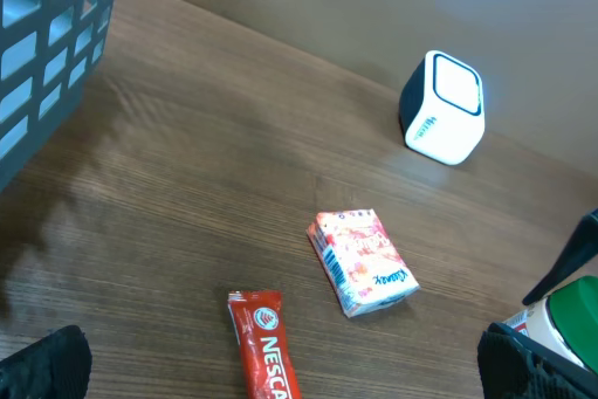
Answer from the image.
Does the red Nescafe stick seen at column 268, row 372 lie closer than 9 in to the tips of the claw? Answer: yes
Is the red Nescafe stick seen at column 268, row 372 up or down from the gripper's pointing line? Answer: down
